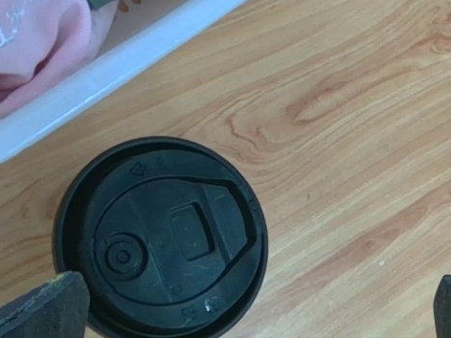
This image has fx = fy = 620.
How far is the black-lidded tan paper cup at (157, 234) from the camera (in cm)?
25.3
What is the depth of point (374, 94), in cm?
41.9
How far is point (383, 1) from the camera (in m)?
0.435
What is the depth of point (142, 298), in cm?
23.7
